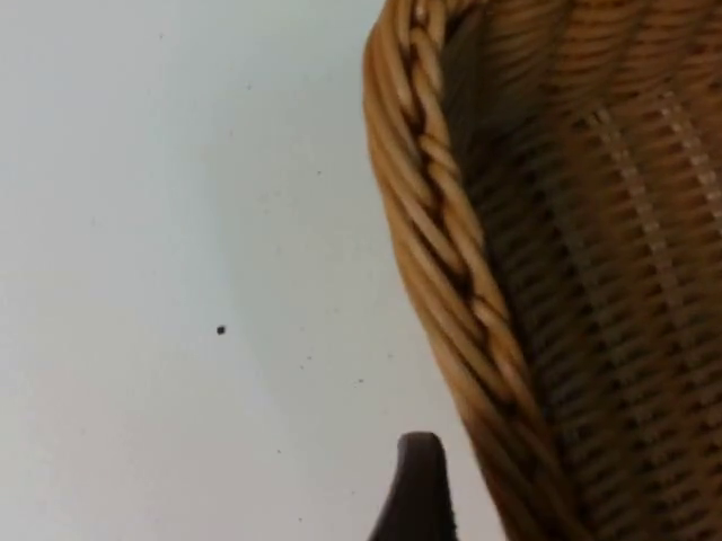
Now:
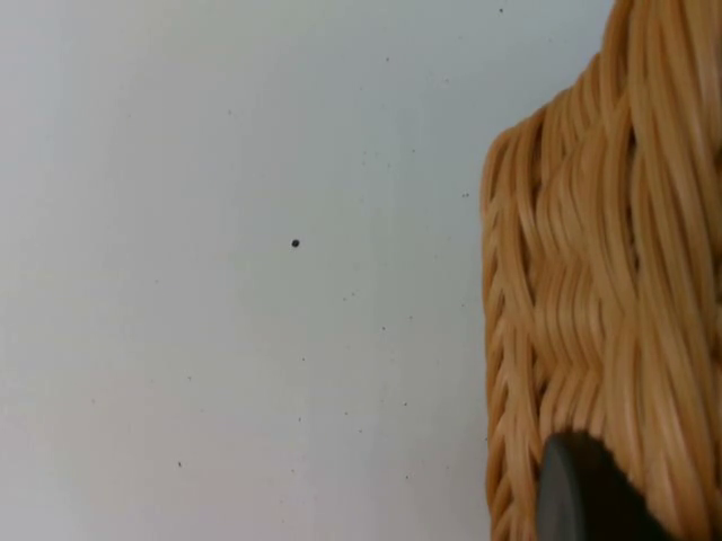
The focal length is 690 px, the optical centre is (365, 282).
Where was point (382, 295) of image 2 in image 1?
[343, 347]
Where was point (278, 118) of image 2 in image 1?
[152, 203]
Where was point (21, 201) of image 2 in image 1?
out of view
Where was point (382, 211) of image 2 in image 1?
[309, 253]
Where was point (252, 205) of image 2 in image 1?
[158, 308]
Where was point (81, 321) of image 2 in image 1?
[23, 501]
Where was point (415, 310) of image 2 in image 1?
[388, 349]
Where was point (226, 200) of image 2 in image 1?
[127, 314]
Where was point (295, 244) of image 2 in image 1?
[223, 329]
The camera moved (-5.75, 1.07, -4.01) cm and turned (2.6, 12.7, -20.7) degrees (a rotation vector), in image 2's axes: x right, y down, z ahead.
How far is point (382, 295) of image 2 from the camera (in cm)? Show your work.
In image 1: (343, 347)
Lens distortion: small
With the camera's turn undone = (343, 347) rotated by (-2.6, -12.7, 20.7) degrees = (160, 340)
Disparity in x = 160 - 382 = -222 px
Pixels from centre = 160 - 365 = -205 px
Depth = (focal length × move right - pixels from centre × move ahead) / disparity = (690 × (-5.75) - (-205) × (-4.01)) / (-222) = (-3967.5 - 822.05) / (-222) = -4789.55 / (-222) = 21.6 cm
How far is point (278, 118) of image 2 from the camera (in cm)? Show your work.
In image 1: (152, 203)
Lens distortion: small
With the camera's turn undone = (152, 203) rotated by (-2.6, -12.7, 20.7) degrees = (16, 123)
Disparity in x = 16 - 278 = -262 px
Pixels from centre = 16 - 365 = -349 px
Depth = (focal length × move right - pixels from centre × move ahead) / disparity = (690 × (-5.75) - (-349) × (-4.01)) / (-262) = (-3967.5 - 1399.49) / (-262) = -5366.99 / (-262) = 20.5 cm
